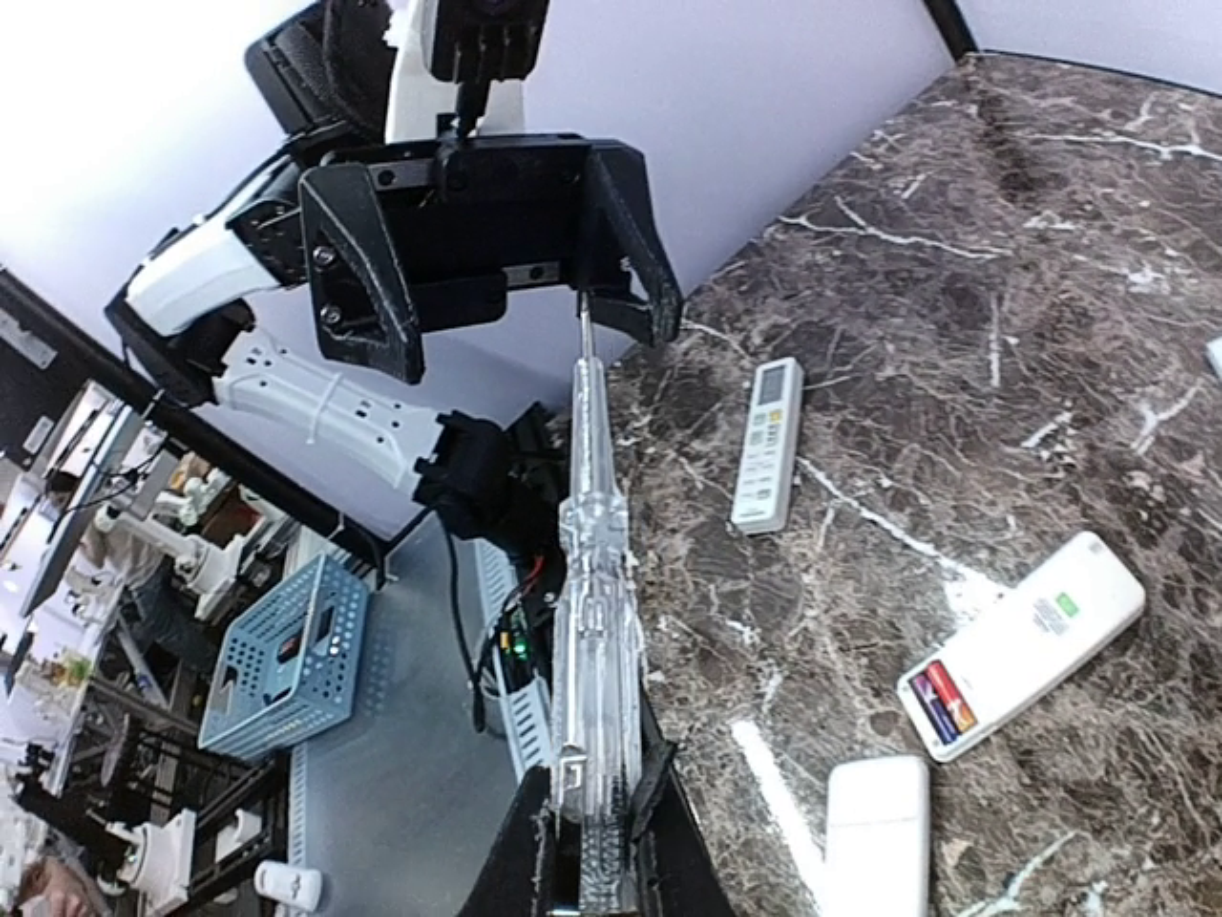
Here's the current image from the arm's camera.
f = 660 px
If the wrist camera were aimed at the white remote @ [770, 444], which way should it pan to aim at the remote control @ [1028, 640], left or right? right
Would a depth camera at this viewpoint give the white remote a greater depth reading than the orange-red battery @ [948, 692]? yes
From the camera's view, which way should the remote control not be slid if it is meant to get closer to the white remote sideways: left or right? right
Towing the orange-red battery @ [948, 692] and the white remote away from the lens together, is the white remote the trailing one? no
